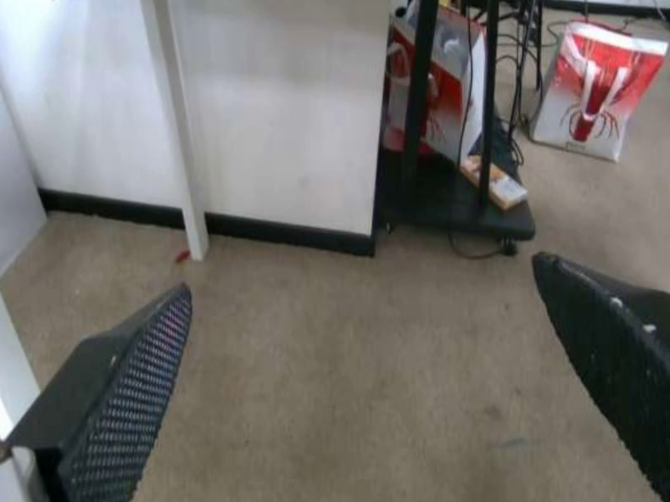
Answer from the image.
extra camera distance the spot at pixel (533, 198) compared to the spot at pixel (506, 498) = 581 mm
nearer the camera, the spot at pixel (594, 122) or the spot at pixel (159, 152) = the spot at pixel (159, 152)
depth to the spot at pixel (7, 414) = 505 mm
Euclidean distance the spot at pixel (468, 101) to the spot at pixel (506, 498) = 656 mm
